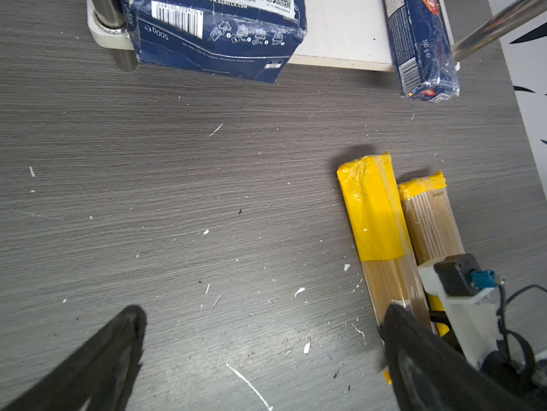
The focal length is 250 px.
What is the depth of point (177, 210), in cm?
27.9
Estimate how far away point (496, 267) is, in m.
0.43
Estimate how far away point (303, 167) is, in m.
0.34
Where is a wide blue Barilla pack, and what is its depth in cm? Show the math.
Location: (211, 19)
Edge pixels: (126, 24), (306, 24)
Apparent span = 306 - 126 = 180 px
True span ~ 14.2 cm
Depth = focal length * true span / apparent span = 250 * 14.2 / 180 = 19.7 cm
